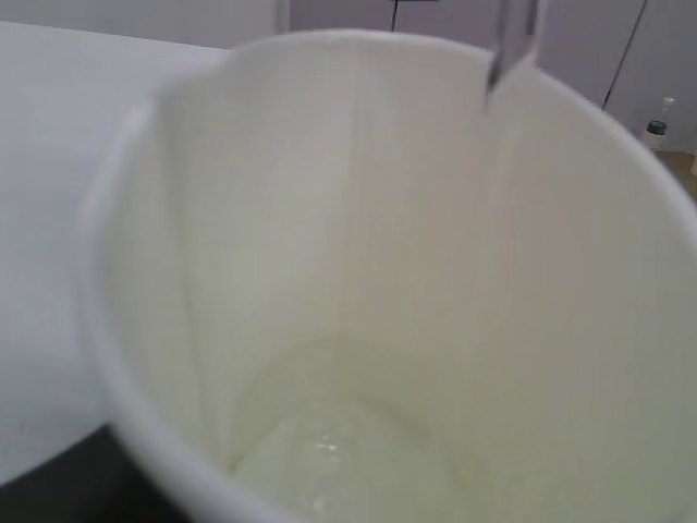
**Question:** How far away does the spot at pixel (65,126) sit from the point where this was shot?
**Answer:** Roughly 346 millimetres.

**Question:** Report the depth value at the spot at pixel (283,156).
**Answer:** Roughly 112 millimetres.

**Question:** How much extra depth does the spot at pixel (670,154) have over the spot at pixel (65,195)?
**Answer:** That's about 958 millimetres.

